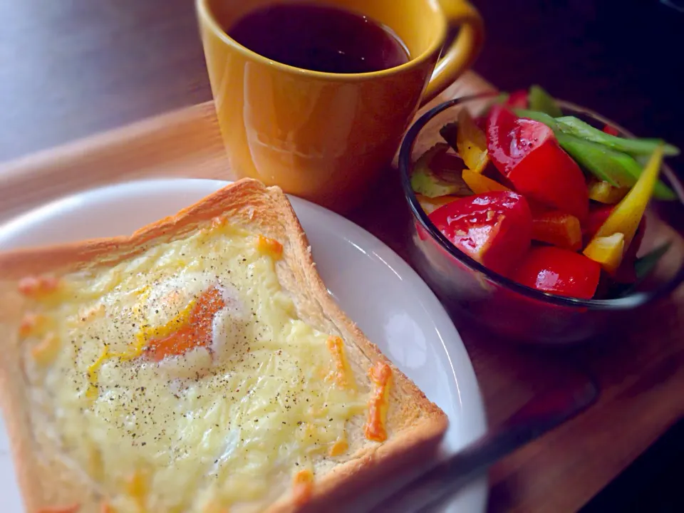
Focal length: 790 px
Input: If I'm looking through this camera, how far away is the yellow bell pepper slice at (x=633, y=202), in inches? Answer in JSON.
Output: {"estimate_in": 10.1}
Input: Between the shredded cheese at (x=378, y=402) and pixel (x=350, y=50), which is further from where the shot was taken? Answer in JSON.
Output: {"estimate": "pixel (x=350, y=50)"}
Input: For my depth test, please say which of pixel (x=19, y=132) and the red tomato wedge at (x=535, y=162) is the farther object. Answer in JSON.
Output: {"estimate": "pixel (x=19, y=132)"}
